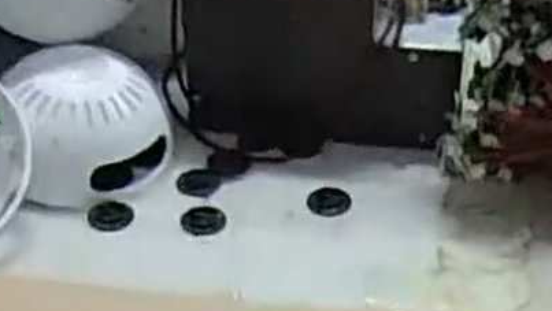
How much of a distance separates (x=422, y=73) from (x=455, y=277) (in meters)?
0.135

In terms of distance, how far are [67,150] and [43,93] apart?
3.4cm

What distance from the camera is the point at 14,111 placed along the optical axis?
1.990 ft

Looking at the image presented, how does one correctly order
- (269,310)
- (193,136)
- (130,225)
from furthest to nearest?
(193,136)
(130,225)
(269,310)

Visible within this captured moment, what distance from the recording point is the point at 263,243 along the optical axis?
23.62 inches

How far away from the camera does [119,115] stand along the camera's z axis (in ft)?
2.072

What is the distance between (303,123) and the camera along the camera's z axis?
0.655 metres

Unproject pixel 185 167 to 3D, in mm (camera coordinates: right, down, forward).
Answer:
(-54, 7, 652)

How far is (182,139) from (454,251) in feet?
0.614

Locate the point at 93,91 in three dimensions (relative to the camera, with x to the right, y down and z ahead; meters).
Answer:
(-0.104, -0.037, 0.625)

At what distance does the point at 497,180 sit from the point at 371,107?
87 mm

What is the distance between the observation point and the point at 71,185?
618mm

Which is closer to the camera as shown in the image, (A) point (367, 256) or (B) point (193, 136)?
(A) point (367, 256)

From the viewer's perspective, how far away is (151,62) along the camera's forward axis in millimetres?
707

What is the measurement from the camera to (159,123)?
2.112ft

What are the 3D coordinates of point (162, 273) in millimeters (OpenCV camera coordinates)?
(-61, 64, 584)

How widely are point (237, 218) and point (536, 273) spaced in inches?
6.70

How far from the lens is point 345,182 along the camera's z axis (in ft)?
2.101

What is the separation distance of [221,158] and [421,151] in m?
0.123

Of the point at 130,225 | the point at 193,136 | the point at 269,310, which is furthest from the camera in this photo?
the point at 193,136

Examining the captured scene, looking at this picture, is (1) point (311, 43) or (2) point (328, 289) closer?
(2) point (328, 289)

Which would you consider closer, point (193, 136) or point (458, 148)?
point (458, 148)

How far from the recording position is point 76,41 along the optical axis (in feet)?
2.124
